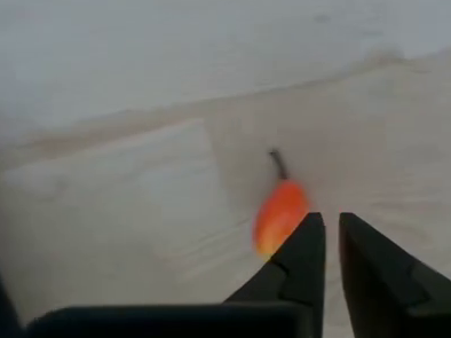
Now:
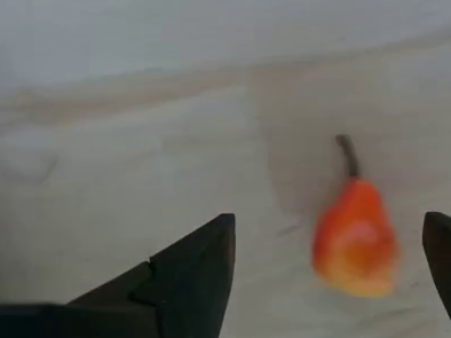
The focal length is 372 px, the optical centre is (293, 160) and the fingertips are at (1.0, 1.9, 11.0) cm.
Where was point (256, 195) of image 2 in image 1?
[214, 198]
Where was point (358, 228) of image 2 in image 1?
[284, 214]
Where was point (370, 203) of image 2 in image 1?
[295, 198]
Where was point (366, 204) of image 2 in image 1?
[291, 199]
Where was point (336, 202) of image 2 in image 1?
[270, 199]
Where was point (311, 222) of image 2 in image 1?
[254, 215]
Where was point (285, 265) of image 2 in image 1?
[238, 251]
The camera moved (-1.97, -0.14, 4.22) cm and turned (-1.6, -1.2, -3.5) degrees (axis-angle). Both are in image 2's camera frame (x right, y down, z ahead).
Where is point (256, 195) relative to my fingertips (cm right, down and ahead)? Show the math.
Same point in image 1: (214, 198)
Lens distortion: small
Without the rotation = (214, 198) rotated by (1.6, 1.2, 3.5) degrees = (220, 183)
Shift in x = 220 - 256 = -36 px
Pixels from centre = 220 - 293 = -73 px
Depth = (focal length * move right - pixels from centre * move ahead) / shift = (372 * (-1.97) - (-73) * 4.22) / (-36) = (-732.84 - (-308.06)) / (-36) = -424.78 / (-36) = 11.8 cm
Right of the camera = (x - centre x) * depth / focal length = (256 - 293) * 11.8 / 372 = -1.2 cm
Down from the camera = (y - centre y) * depth / focal length = (195 - 160) * 11.8 / 372 = 1.1 cm
From the fingertips = (right, down, depth) - fingertips = (-1.2, 1.1, 11.8) - (1.0, 1.9, 11.0) = (-2.2, -0.8, 0.8) cm
Between the fingers? maybe
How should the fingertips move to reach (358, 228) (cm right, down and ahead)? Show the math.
Same point in image 1: (284, 214)
Lens distortion: small
Without the rotation = (284, 214) rotated by (1.6, 1.2, 3.5) degrees = (289, 203)
Shift in x = 289 - 358 = -69 px
Pixels from centre = 289 - 293 = -4 px
Depth = (focal length * move right - pixels from centre * move ahead) / shift = (372 * (-1.97) - (-4) * 4.22) / (-69) = (-732.84 - (-16.88)) / (-69) = -715.96 / (-69) = 10.4 cm
Right of the camera = (x - centre x) * depth / focal length = (358 - 293) * 10.4 / 372 = 1.8 cm
Down from the camera = (y - centre y) * depth / focal length = (228 - 160) * 10.4 / 372 = 1.9 cm
From the fingertips = (right, down, depth) - fingertips = (1.8, 1.9, 10.4) - (1.0, 1.9, 11.0) = (0.8, 0.0, -0.6) cm
Between the fingers? yes
